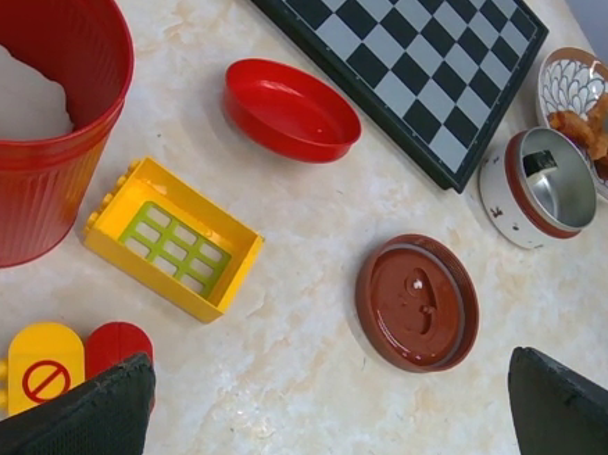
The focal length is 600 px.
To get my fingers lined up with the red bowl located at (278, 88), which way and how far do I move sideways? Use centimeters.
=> left by 4.7
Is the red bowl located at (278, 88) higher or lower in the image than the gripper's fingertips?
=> higher
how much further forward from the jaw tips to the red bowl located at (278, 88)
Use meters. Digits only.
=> 0.363
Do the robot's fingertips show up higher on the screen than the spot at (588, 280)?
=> no
